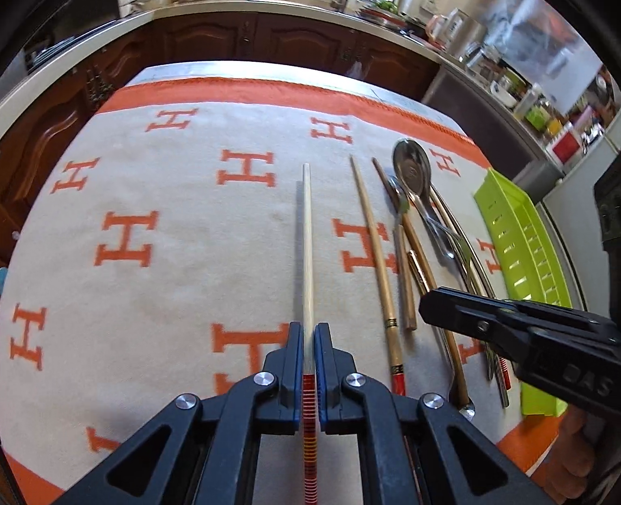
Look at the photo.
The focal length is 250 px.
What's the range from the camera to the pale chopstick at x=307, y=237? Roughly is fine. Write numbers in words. Sixteen centimetres.
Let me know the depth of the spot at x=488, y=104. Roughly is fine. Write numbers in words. Fifty-seven centimetres.
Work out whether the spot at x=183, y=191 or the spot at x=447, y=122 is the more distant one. The spot at x=447, y=122.
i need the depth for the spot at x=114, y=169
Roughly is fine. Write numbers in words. Sixteen centimetres.
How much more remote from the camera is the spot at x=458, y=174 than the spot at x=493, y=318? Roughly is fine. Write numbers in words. Twenty-one centimetres.
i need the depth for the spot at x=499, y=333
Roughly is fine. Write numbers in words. Eight centimetres.
